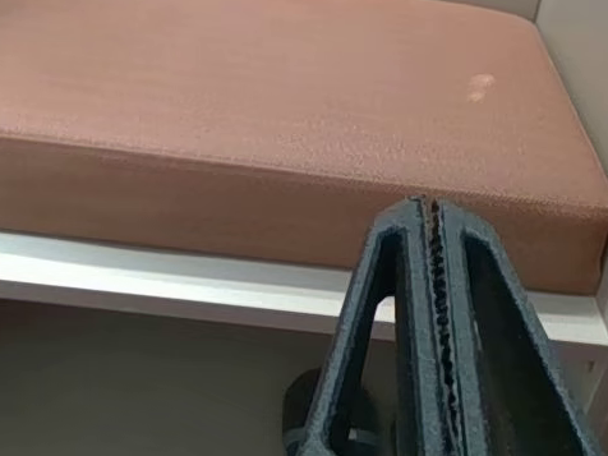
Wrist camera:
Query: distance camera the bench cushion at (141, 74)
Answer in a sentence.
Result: Its depth is about 0.712 meters.
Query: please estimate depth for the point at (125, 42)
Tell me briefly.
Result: Roughly 0.766 meters.
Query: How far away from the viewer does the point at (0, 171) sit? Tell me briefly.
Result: Maybe 0.634 meters.
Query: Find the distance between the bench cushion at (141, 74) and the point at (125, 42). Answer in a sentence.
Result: It's about 0.071 meters.
